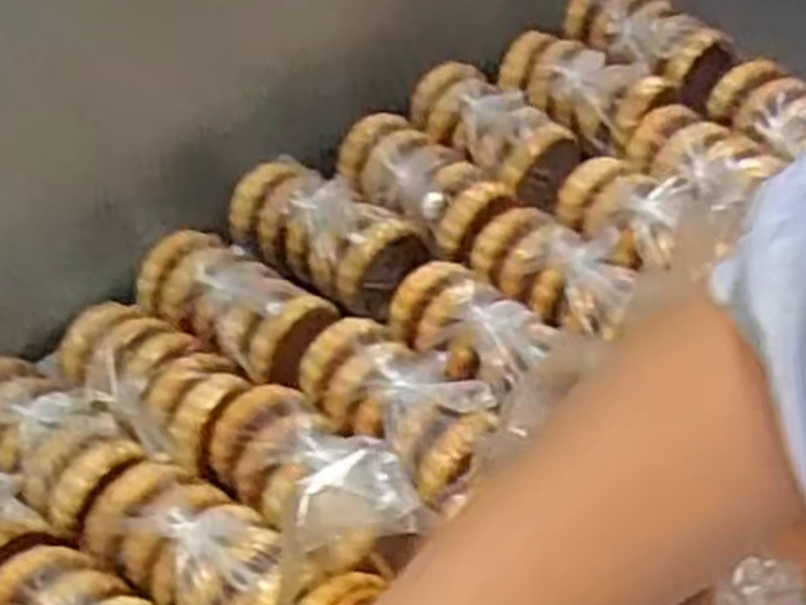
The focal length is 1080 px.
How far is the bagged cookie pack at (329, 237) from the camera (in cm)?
81.9
